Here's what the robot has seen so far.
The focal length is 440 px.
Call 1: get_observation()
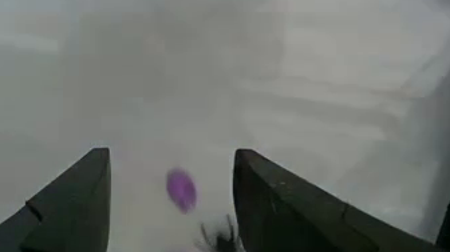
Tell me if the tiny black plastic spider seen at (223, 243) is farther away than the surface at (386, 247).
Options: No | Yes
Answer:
Yes
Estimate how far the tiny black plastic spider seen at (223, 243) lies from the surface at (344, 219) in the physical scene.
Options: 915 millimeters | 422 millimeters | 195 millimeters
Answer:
195 millimeters
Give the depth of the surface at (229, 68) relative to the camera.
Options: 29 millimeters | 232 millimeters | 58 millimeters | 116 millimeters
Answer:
232 millimeters
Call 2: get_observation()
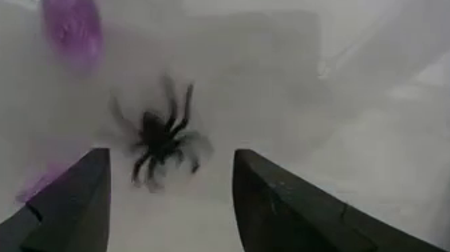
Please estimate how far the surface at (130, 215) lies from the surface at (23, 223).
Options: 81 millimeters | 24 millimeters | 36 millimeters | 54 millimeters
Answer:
81 millimeters
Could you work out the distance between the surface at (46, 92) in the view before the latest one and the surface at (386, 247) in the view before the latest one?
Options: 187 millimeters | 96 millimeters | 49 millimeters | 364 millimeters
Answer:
187 millimeters
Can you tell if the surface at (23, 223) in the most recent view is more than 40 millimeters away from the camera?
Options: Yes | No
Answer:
Yes
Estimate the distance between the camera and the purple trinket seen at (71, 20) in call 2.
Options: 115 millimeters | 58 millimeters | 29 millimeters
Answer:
115 millimeters
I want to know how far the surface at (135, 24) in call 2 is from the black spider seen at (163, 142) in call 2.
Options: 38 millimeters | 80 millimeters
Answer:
38 millimeters
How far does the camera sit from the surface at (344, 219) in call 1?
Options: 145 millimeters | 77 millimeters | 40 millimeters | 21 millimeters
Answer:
77 millimeters
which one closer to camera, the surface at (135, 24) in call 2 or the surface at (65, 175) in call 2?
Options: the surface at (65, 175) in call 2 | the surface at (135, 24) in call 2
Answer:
the surface at (65, 175) in call 2
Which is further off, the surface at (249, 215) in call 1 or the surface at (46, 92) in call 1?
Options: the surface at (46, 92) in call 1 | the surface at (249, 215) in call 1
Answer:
the surface at (46, 92) in call 1
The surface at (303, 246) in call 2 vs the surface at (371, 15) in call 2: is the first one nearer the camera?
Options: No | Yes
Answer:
Yes
